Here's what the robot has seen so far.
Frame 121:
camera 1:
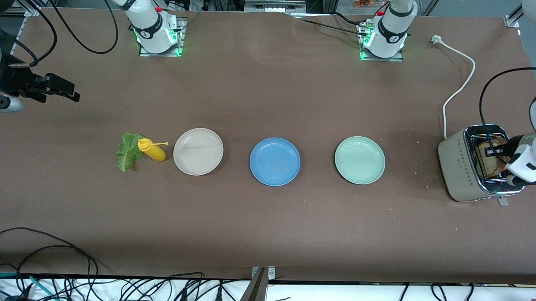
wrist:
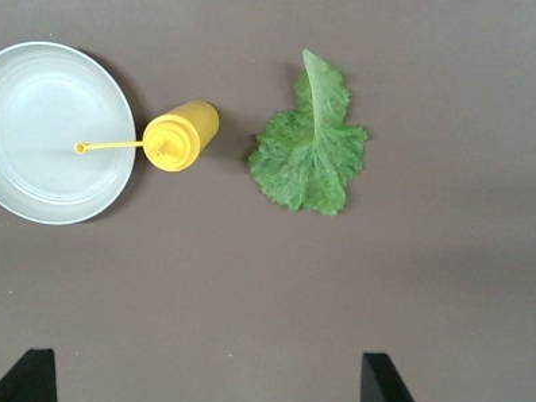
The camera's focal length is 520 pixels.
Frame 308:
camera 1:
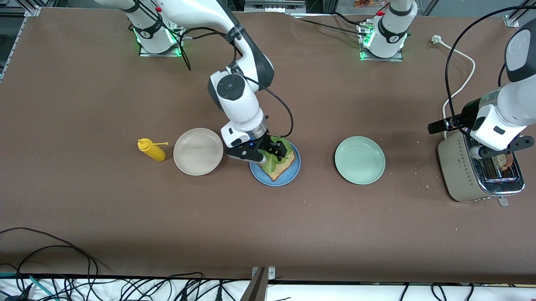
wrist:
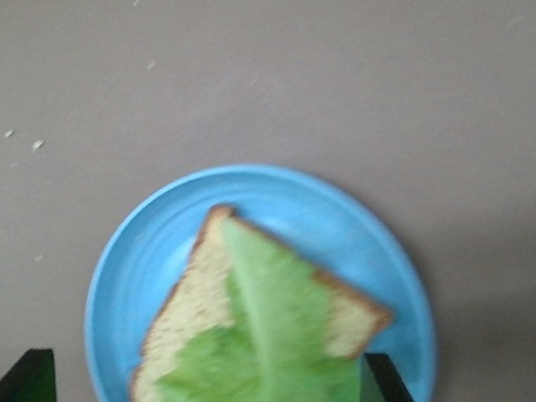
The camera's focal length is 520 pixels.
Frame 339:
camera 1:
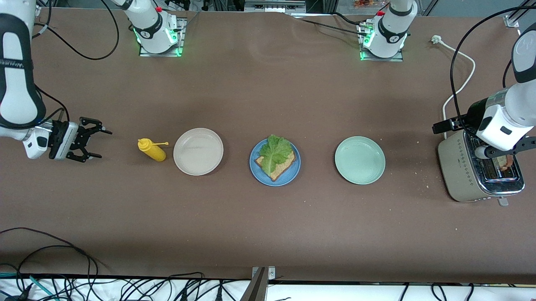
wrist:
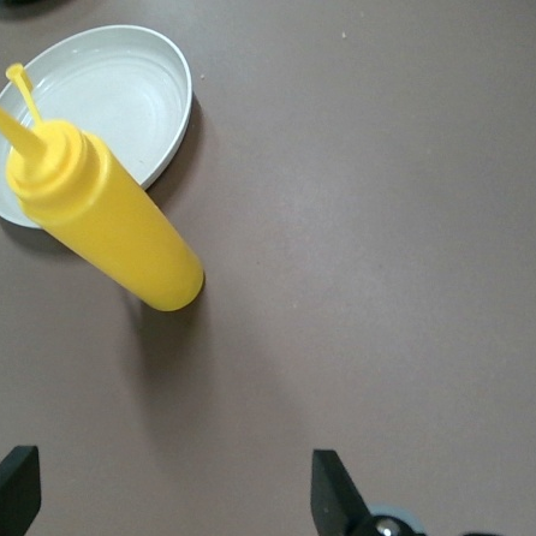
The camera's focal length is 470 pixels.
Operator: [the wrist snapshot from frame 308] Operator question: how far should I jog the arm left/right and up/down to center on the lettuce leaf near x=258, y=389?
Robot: right by 0.7 inches; down by 2.4 inches
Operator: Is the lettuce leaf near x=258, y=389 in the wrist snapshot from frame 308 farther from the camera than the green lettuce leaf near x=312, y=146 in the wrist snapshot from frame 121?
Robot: nope
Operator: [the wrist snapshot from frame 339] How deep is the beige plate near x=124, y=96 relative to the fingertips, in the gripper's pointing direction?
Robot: around 10.2 inches
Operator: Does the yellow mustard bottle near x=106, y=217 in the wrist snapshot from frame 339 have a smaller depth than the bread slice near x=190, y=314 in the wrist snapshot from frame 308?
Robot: yep
